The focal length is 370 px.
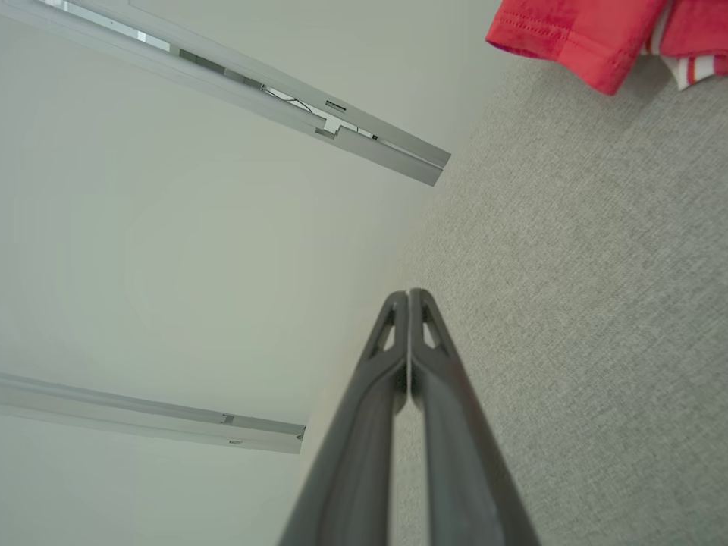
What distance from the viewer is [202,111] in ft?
2.192

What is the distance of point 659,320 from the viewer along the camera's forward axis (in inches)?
5.40

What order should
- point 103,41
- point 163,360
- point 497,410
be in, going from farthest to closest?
1. point 163,360
2. point 103,41
3. point 497,410

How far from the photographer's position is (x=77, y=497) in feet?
3.336

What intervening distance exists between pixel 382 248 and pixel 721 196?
72.5 cm

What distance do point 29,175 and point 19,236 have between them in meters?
0.160

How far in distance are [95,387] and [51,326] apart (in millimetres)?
244

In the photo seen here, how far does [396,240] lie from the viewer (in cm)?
82.6

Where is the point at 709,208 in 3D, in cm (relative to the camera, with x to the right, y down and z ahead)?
(13.2, -2.5, 13.0)

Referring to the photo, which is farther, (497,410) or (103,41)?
(103,41)

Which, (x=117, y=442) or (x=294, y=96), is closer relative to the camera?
(x=294, y=96)

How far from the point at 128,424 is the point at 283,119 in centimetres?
98.2

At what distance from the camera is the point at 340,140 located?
0.698 m

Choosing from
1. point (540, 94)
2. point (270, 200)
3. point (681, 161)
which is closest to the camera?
point (681, 161)

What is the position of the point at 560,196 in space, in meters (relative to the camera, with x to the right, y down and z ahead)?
(0.113, -0.045, 0.206)

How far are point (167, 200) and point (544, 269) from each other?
0.768 m

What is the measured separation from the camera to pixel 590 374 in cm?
15.9

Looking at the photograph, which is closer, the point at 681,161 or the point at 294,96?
the point at 681,161

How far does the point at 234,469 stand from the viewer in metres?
1.115

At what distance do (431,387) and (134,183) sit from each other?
2.751ft

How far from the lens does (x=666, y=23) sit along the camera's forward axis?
14.4cm

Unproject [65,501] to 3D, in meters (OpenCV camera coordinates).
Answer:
(-0.781, 0.599, 1.005)

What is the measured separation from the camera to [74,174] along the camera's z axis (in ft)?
2.415
